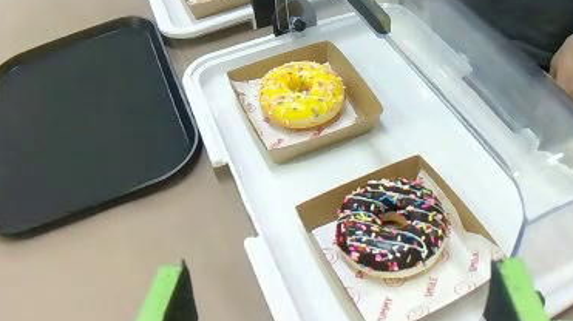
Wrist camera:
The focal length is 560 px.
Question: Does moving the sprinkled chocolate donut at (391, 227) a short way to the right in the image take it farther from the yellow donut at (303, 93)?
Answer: yes

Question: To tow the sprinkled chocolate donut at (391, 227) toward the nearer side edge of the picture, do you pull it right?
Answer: yes

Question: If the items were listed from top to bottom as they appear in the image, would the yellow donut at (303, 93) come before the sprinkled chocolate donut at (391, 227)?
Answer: yes

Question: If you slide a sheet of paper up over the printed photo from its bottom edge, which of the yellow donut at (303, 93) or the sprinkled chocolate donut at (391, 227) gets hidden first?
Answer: the sprinkled chocolate donut

